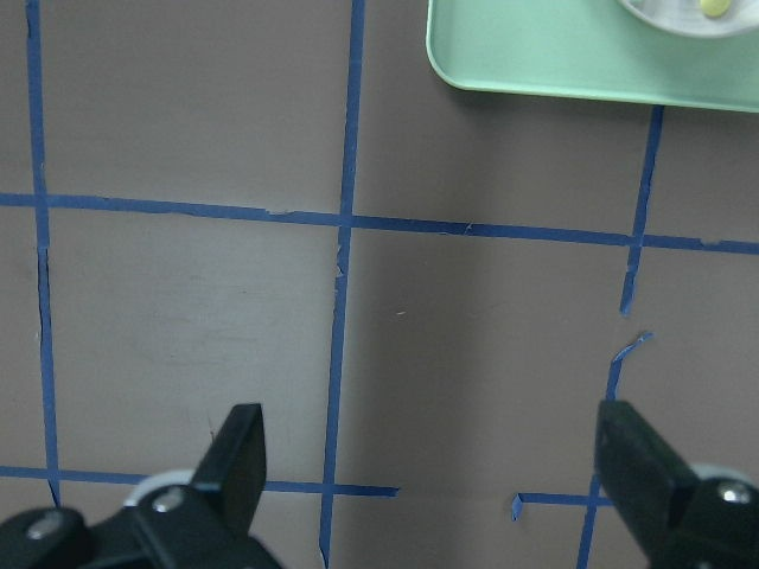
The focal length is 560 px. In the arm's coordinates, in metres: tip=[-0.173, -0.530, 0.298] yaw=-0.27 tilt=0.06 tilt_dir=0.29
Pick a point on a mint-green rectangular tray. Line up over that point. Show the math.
Mint-green rectangular tray: at (560, 48)
Where the gripper would land: (392, 267)
Gap right in the picture ≈ 0.131 m
Gap up in the picture ≈ 0.168 m
Picture right, in the arm's axes = (cos(yaw), sin(yaw)) = (cos(-0.27), sin(-0.27)) = (0.964, -0.267)
Picture up, in the arm's axes = (-sin(yaw), cos(yaw)) = (0.267, 0.964)
Move = gap right × picture right + gap up × picture up = 0.131 × (0.964, -0.267) + 0.168 × (0.267, 0.964) = (0.171, 0.127) m
Goal = tip + move = (-0.173, -0.530) + (0.171, 0.127) = (-0.002, -0.403) m
Length of the move = √(0.171² + 0.127²) = 0.213 m
Already lined up (within 0.02 m)? 0.213 ≥ 0.02, so no
